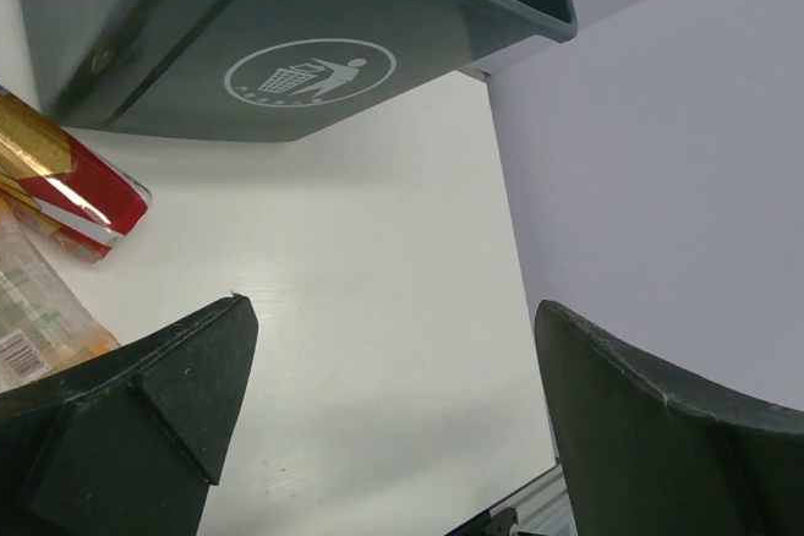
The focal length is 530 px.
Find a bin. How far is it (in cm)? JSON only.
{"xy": [202, 43], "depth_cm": 32.7}
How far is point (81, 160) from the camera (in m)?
0.390
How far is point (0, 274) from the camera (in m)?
0.343
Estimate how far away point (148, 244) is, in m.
0.478
